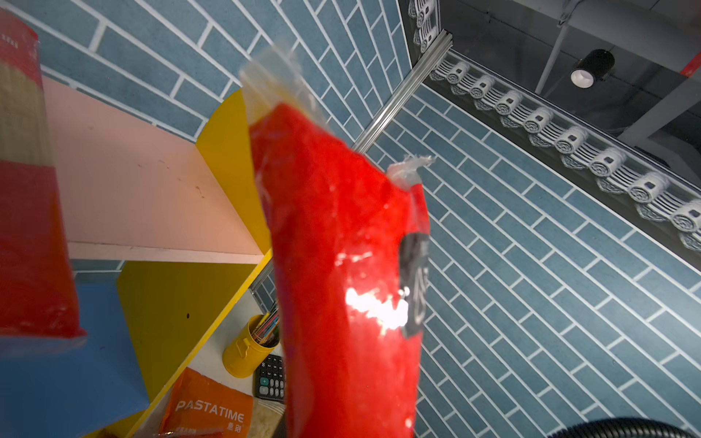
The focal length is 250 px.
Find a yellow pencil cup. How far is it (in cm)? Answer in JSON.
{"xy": [244, 354], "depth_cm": 56.5}
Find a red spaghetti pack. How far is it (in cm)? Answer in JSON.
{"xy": [344, 320], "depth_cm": 5.9}
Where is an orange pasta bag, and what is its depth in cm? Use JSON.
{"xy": [225, 403], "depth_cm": 8.1}
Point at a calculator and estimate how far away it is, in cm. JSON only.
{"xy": [268, 376], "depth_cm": 64.2}
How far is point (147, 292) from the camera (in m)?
0.359
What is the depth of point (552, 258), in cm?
55.0
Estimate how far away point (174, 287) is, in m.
0.330
